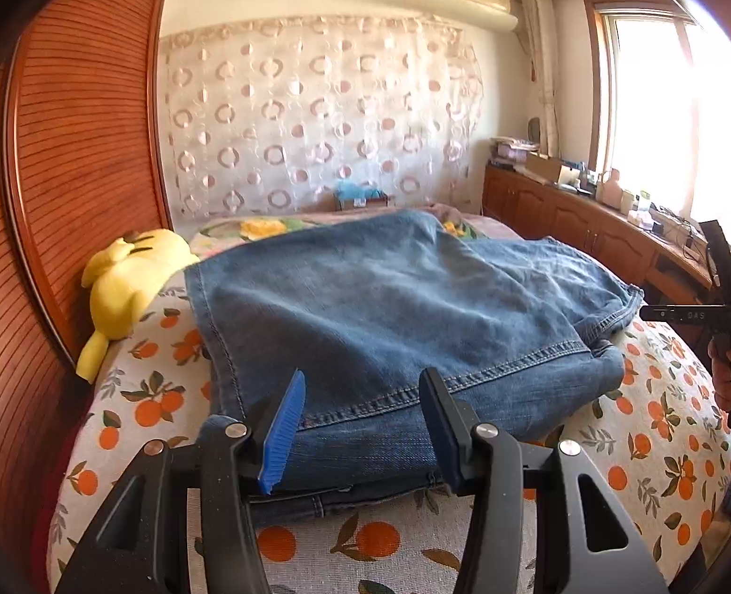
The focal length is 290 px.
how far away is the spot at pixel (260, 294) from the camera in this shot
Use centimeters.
21 centimeters.
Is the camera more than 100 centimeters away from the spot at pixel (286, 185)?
Yep.
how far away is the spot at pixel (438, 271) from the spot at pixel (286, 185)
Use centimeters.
177 centimeters.
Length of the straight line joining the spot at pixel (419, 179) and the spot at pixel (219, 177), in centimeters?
135 centimeters.
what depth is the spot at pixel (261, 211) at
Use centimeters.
181 centimeters.
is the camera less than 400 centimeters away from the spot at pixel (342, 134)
Yep.
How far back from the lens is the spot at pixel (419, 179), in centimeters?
189 centimeters.
